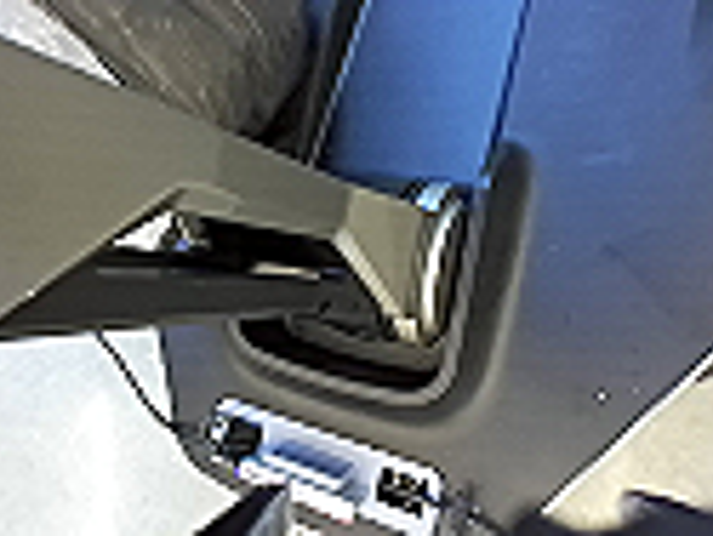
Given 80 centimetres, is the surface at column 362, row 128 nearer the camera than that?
yes
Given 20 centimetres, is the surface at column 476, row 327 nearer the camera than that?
no
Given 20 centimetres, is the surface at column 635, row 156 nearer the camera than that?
no
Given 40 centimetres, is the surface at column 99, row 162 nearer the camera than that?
yes
